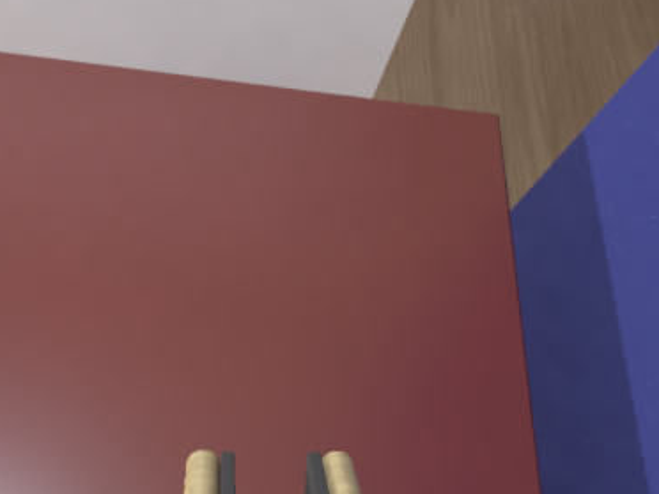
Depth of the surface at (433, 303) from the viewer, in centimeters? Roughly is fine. 33cm, roughly.
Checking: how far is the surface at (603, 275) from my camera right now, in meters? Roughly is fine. Approximately 0.38m.
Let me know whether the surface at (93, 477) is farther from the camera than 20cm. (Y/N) Y
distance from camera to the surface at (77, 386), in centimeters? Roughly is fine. That's 28cm.
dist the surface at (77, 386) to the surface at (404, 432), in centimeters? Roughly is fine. approx 13cm
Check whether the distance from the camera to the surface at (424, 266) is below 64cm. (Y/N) Y
